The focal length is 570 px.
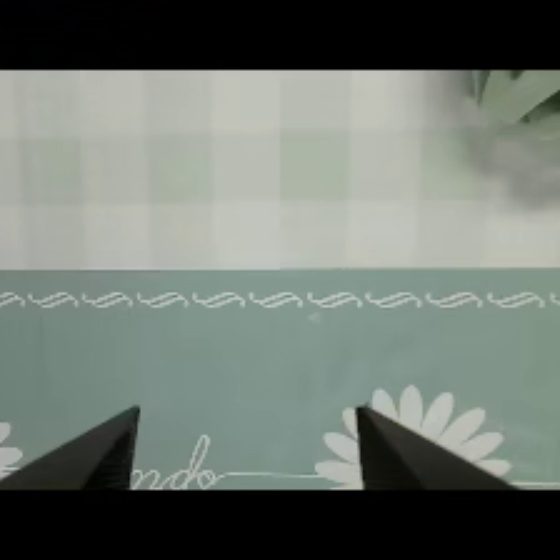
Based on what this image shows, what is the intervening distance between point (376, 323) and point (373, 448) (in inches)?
7.39

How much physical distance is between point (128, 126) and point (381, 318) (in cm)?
19.4

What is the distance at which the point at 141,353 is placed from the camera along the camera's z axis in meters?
0.371

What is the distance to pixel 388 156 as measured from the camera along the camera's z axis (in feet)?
1.109

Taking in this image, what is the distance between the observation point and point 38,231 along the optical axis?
0.361 m

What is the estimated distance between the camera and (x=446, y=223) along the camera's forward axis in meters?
0.343

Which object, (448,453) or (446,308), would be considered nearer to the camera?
(448,453)

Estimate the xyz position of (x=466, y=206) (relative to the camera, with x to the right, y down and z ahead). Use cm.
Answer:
(13.2, -6.2, 34.0)

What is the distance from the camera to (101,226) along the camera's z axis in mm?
358

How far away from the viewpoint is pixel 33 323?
0.373 metres

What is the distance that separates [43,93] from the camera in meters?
0.346

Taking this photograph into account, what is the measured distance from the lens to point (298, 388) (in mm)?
368

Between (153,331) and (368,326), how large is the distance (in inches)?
5.36

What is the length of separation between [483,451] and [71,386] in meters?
0.270

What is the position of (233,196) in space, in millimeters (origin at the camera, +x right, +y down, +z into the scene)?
(-6, -70, 348)

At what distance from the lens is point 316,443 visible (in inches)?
14.70

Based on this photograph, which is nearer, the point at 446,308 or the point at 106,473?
the point at 106,473

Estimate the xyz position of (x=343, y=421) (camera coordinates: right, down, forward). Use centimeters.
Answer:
(6.5, 7.1, 37.0)

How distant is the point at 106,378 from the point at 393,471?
252 mm

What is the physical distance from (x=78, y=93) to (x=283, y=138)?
12.6cm

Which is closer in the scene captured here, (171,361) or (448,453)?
(448,453)
